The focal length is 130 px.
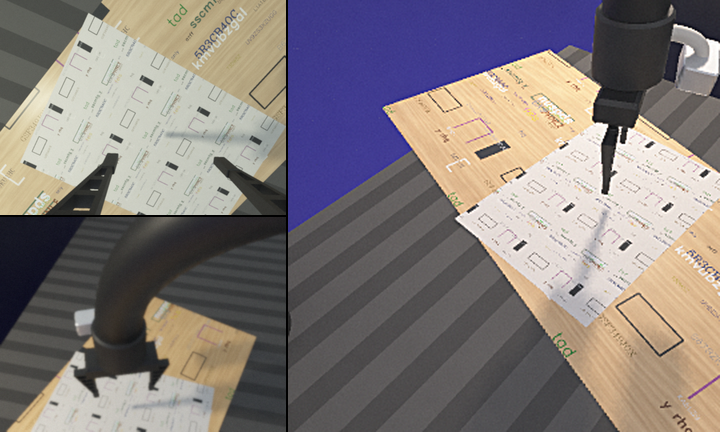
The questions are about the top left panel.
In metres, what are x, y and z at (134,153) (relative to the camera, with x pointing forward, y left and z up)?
(0.179, 0.012, -0.063)

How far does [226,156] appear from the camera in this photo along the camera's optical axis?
18.4 centimetres

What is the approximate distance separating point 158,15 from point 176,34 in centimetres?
3.1

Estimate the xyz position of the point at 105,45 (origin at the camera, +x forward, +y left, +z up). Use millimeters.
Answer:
(161, 45, 76)

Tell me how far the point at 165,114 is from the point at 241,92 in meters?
0.104

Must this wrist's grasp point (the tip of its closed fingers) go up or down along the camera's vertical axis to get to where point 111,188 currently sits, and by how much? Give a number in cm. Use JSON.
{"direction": "down", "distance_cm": 6.8}

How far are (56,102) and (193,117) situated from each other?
0.177m

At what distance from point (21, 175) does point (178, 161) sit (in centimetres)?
21.4

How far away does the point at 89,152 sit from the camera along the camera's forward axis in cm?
17.7

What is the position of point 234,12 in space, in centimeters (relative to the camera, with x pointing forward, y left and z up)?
(16.2, -11.2, 11.6)

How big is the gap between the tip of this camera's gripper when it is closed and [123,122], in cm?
7.9

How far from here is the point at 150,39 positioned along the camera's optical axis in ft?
0.532

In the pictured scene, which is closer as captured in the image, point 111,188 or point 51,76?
point 51,76

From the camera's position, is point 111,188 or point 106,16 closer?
point 106,16

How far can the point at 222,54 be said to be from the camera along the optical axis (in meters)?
0.167

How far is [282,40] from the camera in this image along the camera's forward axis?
16.8 cm

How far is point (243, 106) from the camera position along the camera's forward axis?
176 millimetres

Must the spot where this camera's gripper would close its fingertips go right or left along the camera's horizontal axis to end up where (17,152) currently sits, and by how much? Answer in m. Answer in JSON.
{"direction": "left", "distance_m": 0.186}

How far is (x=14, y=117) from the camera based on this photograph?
168 millimetres

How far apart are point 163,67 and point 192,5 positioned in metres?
0.081

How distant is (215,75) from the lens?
17.0 centimetres

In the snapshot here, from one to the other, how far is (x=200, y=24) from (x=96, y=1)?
0.421 feet

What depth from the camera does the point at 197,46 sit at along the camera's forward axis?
6.50 inches

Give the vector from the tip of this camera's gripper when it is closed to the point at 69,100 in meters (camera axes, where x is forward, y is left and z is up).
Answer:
(0.053, 0.113, 0.053)
